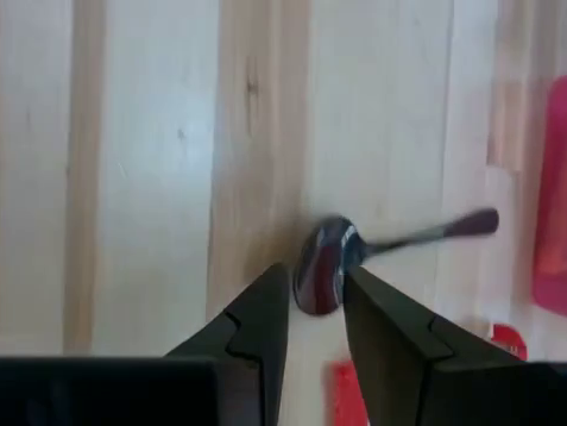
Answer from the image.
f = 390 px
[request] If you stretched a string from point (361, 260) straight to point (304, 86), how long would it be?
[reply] 7.6 cm.
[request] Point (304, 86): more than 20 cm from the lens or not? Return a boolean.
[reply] False
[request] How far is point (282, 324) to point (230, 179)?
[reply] 6.7 cm.
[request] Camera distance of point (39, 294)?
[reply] 10.4 cm.
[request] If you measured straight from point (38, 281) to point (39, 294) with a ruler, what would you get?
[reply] 0.4 cm.
